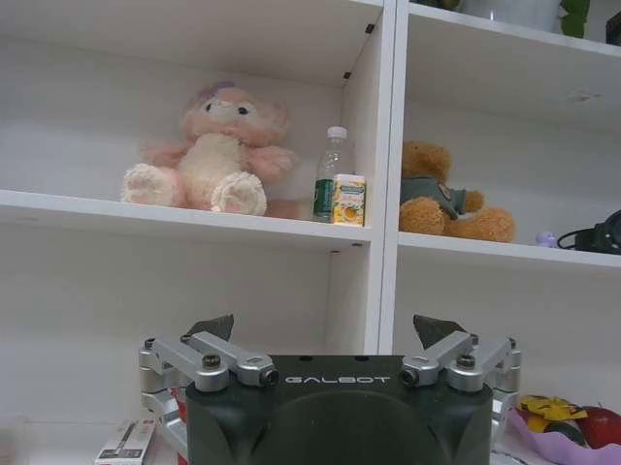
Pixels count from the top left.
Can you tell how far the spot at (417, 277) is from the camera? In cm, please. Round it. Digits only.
76
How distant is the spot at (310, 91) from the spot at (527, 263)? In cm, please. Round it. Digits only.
52
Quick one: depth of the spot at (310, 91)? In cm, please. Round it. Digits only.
77
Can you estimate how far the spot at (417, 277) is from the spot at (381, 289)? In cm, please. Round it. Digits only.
29
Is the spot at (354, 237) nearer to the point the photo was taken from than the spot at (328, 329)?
Yes
